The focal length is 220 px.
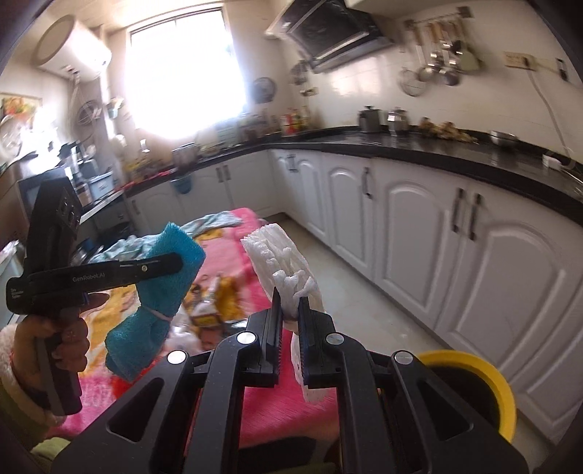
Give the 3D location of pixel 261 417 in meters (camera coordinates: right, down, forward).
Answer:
(-0.035, 0.216, 0.207)

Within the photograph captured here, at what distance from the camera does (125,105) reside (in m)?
1.494

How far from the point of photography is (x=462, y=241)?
485mm

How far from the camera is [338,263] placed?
1370 mm

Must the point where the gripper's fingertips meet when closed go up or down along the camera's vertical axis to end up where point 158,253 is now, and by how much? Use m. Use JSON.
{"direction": "up", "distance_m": 0.023}

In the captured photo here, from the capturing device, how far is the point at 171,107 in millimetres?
1719

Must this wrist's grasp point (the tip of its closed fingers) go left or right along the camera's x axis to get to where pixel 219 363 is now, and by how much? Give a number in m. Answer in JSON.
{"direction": "left", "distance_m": 0.024}

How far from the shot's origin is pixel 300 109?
2079 mm

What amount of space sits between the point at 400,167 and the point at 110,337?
30.44 inches

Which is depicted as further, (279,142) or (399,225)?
(279,142)

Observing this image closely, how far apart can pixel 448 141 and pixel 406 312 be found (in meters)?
0.766

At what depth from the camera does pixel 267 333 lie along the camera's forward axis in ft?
0.286

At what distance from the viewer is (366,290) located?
1113 millimetres

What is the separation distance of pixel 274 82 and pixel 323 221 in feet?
5.793

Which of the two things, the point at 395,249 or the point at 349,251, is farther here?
the point at 349,251

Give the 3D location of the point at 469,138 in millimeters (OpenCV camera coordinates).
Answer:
(758, -426, 639)

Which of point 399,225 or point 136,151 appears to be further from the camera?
point 136,151

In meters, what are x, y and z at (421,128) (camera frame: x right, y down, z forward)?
(0.623, -0.524, 0.826)

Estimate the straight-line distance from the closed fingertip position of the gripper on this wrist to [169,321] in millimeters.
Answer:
128

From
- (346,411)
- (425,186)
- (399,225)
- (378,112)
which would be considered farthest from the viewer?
(378,112)

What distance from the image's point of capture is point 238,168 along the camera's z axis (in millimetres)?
1750

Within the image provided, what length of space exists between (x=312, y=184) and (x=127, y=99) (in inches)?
83.26

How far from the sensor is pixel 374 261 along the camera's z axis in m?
0.967

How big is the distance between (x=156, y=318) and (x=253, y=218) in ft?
2.045

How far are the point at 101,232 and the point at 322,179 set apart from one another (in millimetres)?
1817

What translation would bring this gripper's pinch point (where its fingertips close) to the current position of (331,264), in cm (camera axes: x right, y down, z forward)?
(25.9, 11.5, 125.1)

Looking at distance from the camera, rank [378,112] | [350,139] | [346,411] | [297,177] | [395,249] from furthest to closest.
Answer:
[297,177] → [378,112] → [350,139] → [395,249] → [346,411]
